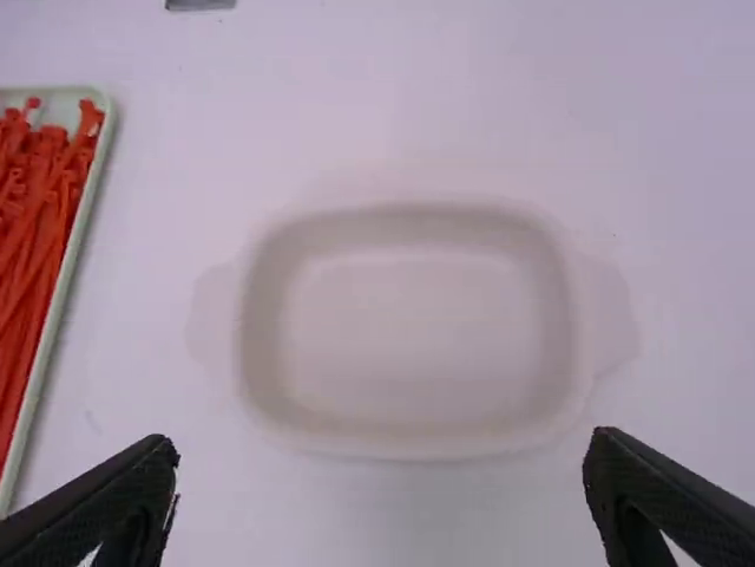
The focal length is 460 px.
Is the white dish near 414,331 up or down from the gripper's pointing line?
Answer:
down
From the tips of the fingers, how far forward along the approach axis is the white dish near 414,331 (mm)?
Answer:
170 mm
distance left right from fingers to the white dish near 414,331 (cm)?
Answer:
right 2.0 cm
